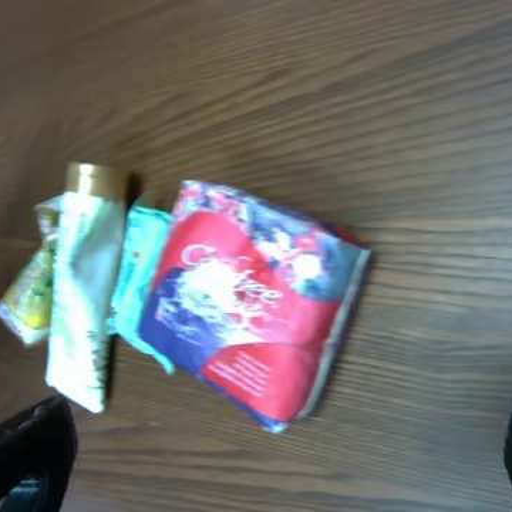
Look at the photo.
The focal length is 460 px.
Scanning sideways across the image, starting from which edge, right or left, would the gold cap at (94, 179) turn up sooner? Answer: left
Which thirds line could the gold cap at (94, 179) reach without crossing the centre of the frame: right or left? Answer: left
